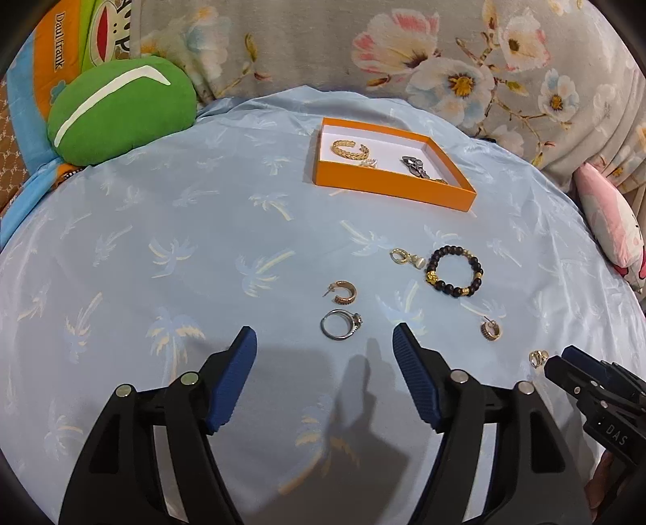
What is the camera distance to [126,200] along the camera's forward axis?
21.7 cm

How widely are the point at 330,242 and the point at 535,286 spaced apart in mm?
235

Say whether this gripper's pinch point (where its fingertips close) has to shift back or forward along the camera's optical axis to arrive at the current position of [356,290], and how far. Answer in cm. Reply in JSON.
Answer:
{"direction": "forward", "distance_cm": 4.3}

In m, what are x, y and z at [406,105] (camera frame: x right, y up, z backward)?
(0.178, 0.335, -0.434)

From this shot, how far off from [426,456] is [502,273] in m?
0.197

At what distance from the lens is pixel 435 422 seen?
0.060 meters

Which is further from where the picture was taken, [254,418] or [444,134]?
[444,134]

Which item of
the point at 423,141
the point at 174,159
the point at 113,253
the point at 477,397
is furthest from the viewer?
the point at 423,141

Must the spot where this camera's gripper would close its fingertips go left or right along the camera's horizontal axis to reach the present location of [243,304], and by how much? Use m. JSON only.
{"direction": "left", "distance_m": 0.051}

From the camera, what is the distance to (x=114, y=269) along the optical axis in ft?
0.498

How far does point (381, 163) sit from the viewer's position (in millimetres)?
345

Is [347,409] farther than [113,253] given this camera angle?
No

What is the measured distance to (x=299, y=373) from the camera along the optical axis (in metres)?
0.126

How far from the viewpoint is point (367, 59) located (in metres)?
0.390

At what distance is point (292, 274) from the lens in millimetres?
176

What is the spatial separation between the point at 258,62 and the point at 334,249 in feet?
1.615

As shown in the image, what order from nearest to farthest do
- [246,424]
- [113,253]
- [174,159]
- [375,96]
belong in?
1. [246,424]
2. [113,253]
3. [174,159]
4. [375,96]

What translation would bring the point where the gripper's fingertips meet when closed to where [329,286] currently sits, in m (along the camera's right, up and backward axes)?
(0.005, 0.018, -0.041)

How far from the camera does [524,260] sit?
232mm

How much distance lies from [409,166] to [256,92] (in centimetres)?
39.0

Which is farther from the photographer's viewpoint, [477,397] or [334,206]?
[334,206]

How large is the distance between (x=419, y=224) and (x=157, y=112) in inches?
19.71

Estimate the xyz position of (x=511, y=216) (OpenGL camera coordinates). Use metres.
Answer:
(0.301, 0.073, -0.308)

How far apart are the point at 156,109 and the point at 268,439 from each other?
54.2cm

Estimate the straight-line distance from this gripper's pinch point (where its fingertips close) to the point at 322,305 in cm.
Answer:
3.1

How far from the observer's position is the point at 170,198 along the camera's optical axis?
22.4 centimetres

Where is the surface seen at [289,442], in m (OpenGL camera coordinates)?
(-0.017, -0.089, -0.098)
